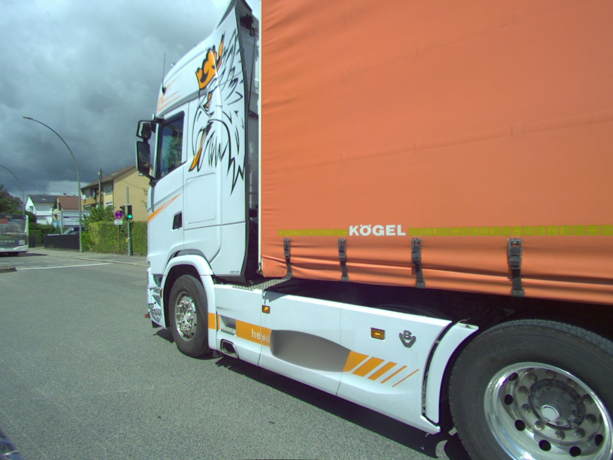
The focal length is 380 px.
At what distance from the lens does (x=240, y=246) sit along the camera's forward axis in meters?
3.74

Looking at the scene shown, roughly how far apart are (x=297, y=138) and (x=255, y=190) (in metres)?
0.78

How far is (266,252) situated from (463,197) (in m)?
1.79

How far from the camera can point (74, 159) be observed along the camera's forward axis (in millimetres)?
29029

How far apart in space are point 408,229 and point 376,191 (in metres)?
0.60

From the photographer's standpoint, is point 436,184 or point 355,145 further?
point 355,145

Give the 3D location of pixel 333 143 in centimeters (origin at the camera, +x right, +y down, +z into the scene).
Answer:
(34, -104, 481)

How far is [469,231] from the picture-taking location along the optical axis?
7.28ft

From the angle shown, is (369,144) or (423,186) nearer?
(423,186)

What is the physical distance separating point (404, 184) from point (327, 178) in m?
2.21

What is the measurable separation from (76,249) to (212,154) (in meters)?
31.9

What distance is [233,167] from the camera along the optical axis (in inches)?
151

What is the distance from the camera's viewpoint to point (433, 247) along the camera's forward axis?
2.39 meters

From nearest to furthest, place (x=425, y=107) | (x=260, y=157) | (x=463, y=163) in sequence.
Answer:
(x=463, y=163)
(x=425, y=107)
(x=260, y=157)

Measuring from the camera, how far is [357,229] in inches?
105

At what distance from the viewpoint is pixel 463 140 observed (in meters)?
2.28

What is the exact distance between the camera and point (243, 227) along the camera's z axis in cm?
373

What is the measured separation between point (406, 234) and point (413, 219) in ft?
0.35

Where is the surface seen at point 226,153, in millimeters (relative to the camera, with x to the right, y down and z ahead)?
(-825, -768, 3908)

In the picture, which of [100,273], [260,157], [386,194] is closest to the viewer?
[386,194]

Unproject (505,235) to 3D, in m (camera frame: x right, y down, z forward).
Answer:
(1.11, 0.03, 2.22)

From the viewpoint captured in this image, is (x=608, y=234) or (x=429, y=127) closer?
(x=608, y=234)

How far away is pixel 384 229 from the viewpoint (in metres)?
3.01
